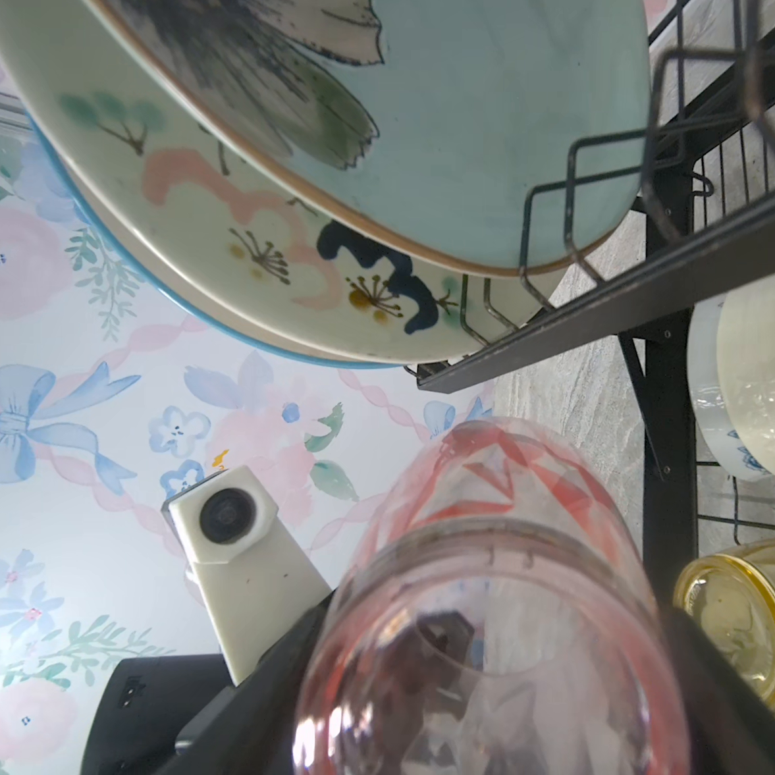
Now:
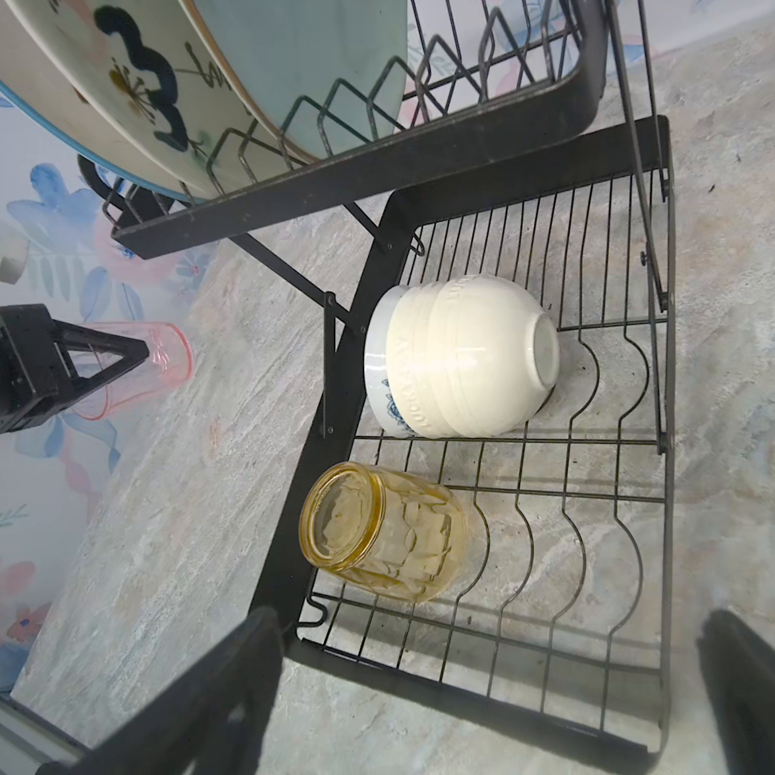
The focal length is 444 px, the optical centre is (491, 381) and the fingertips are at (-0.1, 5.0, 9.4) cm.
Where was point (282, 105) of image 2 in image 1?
[509, 242]
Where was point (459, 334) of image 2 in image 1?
out of view
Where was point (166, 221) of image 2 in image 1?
[449, 377]
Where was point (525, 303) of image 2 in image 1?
out of view
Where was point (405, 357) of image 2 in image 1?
[757, 404]
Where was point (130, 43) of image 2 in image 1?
[354, 247]
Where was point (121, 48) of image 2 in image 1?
[349, 260]
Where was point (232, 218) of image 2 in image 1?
[504, 364]
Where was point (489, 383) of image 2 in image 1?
out of view
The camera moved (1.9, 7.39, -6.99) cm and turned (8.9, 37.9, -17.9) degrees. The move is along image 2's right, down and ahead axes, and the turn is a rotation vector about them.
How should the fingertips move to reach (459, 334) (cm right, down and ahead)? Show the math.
In image 1: out of view, so can't triangulate
Depth by eye ≈ 28.4 cm
Right of the camera ≈ -2.0 cm
Down from the camera ≈ -2.8 cm
Offset = (right, down, depth) - fingertips = (-2.0, -2.8, 28.4) - (-0.1, 5.0, 9.4) = (-1.9, -7.8, 19.0) cm
Between the fingers? no
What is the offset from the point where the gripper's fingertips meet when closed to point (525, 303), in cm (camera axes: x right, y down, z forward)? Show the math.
In image 1: out of view, so can't triangulate
Depth by eye ≈ 29.9 cm
Right of the camera ≈ 2.3 cm
Down from the camera ≈ -4.9 cm
Offset = (right, down, depth) - fingertips = (2.3, -4.9, 29.9) - (-0.1, 5.0, 9.4) = (2.4, -9.9, 20.5) cm
Between the fingers? no
